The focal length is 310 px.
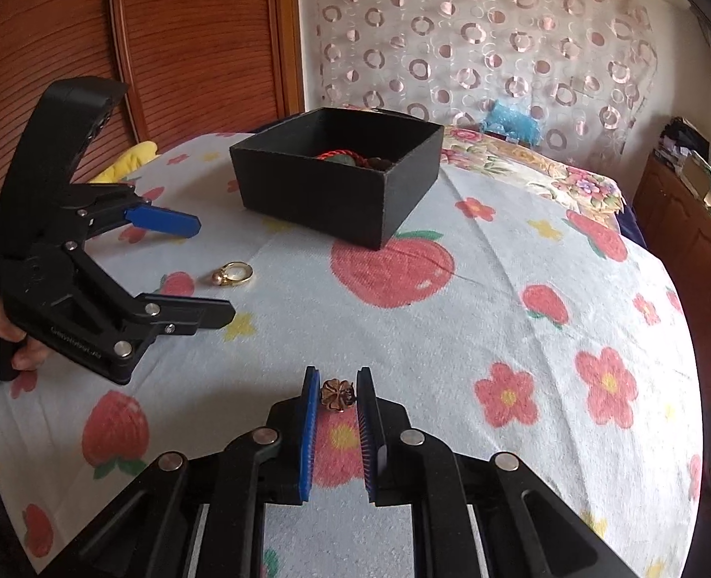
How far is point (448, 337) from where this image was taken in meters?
0.154

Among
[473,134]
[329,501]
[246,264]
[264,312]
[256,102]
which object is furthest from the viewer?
[473,134]

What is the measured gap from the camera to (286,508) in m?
0.096

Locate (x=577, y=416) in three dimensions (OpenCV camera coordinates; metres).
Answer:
(0.116, 0.063, 0.118)

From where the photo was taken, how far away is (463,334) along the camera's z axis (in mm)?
155

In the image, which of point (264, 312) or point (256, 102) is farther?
point (256, 102)

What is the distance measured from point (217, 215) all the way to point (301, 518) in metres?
0.230

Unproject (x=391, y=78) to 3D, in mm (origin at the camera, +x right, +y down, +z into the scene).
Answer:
(263, -1421, 1716)

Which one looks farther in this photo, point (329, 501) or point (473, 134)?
point (473, 134)

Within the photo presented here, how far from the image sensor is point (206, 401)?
12.7cm

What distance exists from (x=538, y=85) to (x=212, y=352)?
2123 millimetres

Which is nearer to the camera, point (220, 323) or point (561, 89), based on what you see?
point (220, 323)

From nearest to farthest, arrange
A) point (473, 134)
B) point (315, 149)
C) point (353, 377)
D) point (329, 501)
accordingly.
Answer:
point (329, 501)
point (353, 377)
point (315, 149)
point (473, 134)

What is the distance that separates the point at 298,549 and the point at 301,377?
7.9 cm

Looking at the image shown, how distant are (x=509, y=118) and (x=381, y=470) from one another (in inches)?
81.91

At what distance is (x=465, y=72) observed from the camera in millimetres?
1489

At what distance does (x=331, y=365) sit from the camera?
0.143 metres

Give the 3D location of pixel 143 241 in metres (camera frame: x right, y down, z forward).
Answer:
(-0.182, -0.043, 0.218)

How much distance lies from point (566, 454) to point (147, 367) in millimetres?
220

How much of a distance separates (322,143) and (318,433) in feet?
0.886

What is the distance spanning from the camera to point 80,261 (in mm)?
98

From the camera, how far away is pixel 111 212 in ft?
0.477

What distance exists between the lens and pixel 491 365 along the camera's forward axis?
0.465 feet
